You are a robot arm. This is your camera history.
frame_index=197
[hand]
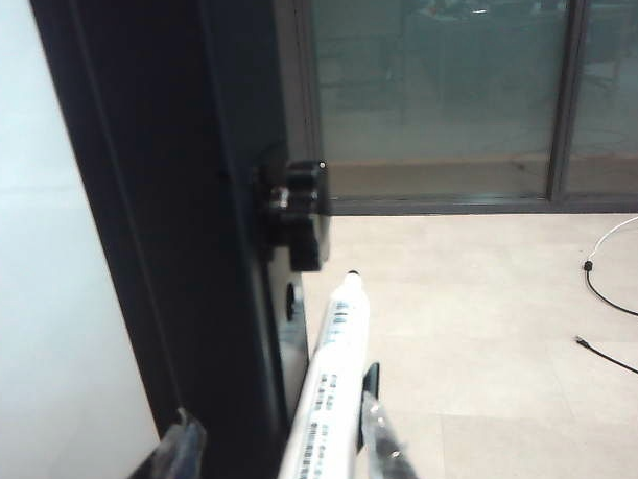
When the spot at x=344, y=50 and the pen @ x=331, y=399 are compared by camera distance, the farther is the spot at x=344, y=50.
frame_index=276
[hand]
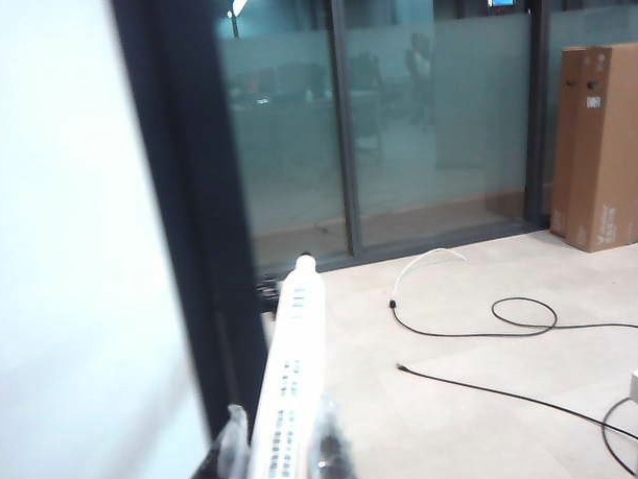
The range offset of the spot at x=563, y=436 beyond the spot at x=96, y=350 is 3.6 feet.
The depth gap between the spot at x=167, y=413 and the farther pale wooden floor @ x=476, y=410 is 4.0 feet.
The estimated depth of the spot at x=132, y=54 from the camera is 0.6 feet.
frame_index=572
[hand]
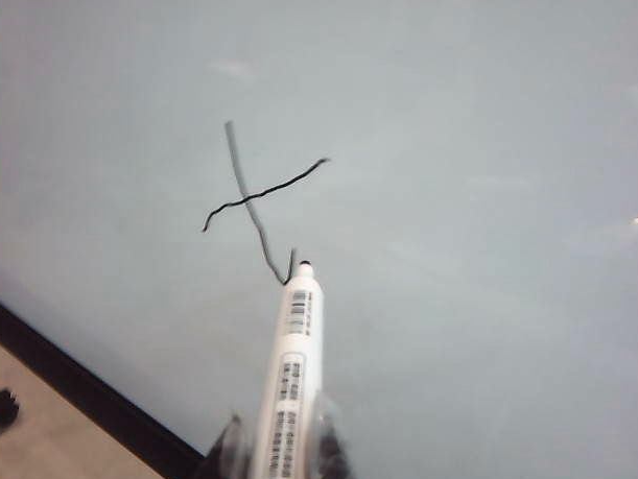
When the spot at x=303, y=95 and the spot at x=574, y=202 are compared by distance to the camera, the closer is the spot at x=574, y=202.
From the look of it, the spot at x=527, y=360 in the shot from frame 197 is 4.4 feet from the camera.
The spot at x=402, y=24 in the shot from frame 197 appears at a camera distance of 6.2 feet.
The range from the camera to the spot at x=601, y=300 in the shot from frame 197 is 5.1 feet.
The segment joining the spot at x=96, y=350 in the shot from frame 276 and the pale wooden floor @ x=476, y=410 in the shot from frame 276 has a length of 4.7 feet.
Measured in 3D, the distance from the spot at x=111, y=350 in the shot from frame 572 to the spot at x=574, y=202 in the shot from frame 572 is 1.4 feet.
